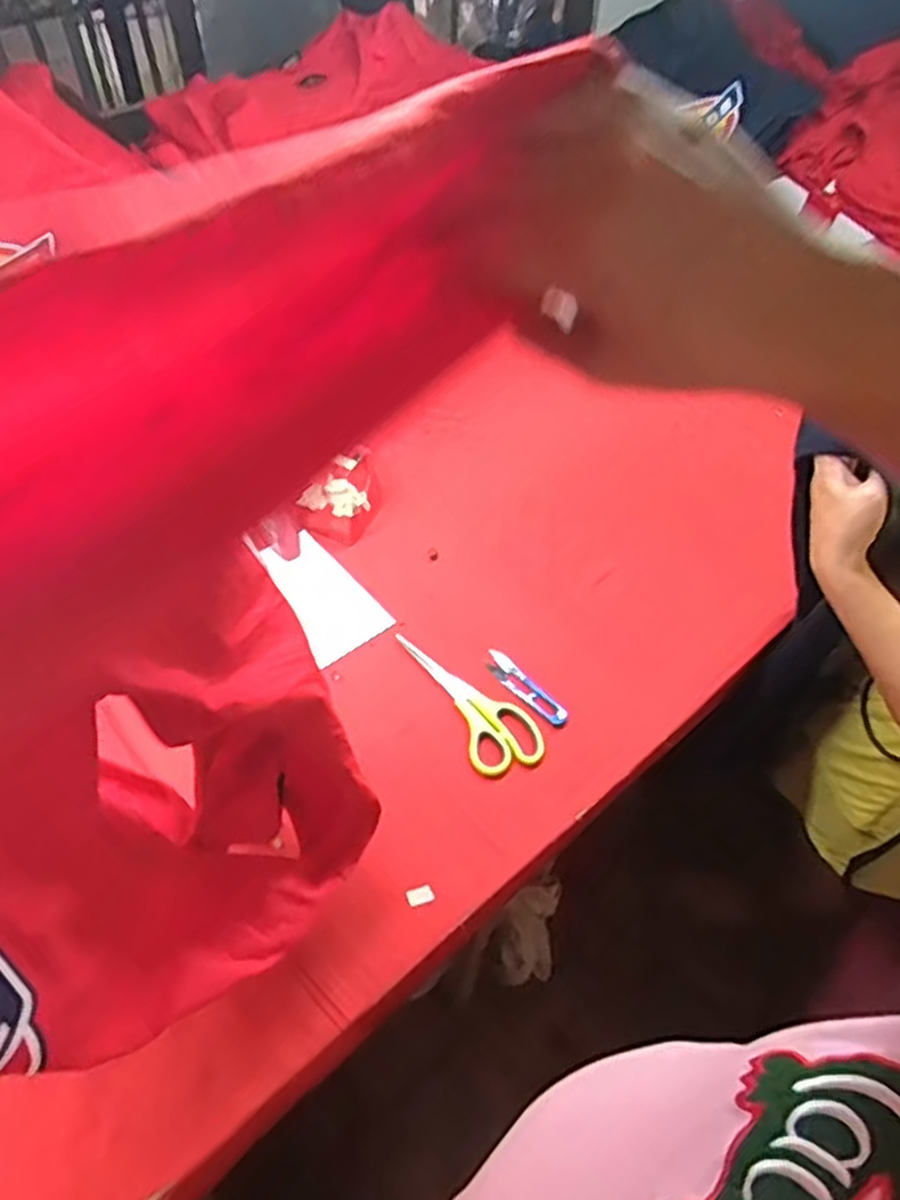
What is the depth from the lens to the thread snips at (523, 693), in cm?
78.2
